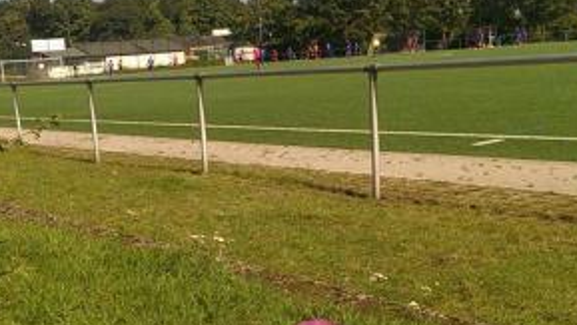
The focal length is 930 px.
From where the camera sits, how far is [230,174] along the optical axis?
1114cm

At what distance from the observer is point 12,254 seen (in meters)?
6.39

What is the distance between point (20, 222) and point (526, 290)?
4.45m

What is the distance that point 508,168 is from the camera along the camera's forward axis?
10583 mm

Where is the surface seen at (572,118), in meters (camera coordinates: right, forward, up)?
(4.79, 16.43, 0.73)

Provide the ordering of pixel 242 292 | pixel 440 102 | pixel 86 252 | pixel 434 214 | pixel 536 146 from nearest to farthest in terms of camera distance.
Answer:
pixel 242 292, pixel 86 252, pixel 434 214, pixel 536 146, pixel 440 102

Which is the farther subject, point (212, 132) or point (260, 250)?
point (212, 132)

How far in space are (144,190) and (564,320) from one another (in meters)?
5.84

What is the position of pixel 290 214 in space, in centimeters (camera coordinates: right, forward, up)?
(1, 806, -45)

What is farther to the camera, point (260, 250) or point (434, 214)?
point (434, 214)

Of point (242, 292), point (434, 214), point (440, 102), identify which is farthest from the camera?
point (440, 102)

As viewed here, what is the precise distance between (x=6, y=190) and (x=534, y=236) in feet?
19.7

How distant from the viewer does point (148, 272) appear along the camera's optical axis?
18.9ft

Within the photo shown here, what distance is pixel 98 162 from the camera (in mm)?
13234

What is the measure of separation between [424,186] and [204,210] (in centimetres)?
238

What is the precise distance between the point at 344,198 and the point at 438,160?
2936 millimetres

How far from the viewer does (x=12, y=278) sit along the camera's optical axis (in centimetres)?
566

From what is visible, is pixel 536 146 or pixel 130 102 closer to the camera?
pixel 536 146

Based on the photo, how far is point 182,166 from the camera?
12.4 meters

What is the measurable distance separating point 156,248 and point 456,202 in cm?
314

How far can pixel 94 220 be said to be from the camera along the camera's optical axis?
26.7ft

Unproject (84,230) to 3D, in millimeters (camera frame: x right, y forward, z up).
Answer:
(-1674, 7565, -555)

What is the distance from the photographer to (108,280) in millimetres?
5633
